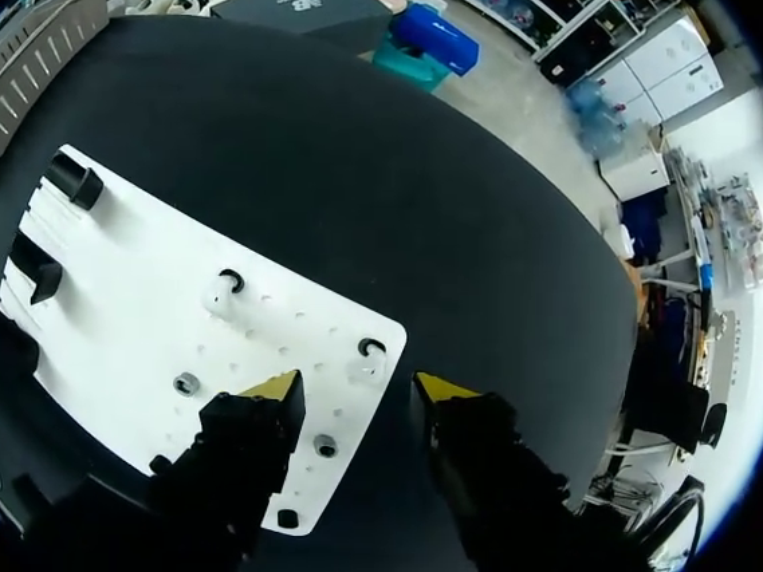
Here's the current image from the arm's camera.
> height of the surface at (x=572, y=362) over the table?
approximately 0.0 centimeters
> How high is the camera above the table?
approximately 15.6 centimeters
